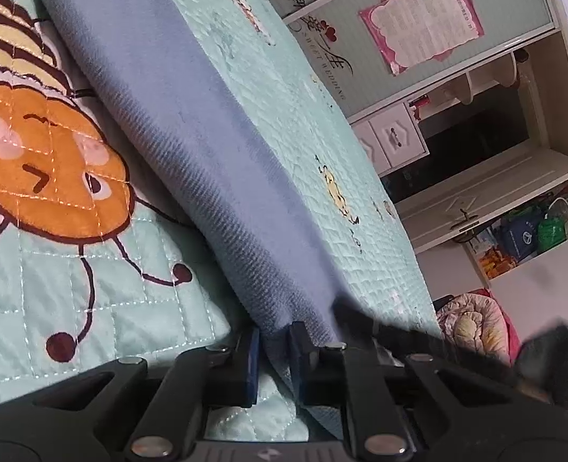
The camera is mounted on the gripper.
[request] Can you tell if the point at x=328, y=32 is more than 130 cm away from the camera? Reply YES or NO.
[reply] YES
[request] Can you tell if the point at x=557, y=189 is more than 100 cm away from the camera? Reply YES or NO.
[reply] YES
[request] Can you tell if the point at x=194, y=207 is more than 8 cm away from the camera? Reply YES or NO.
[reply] YES
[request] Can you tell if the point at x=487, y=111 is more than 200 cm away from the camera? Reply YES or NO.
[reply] YES
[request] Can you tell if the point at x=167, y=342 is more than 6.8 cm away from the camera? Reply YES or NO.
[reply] YES
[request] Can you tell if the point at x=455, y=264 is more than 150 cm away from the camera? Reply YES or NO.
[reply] YES
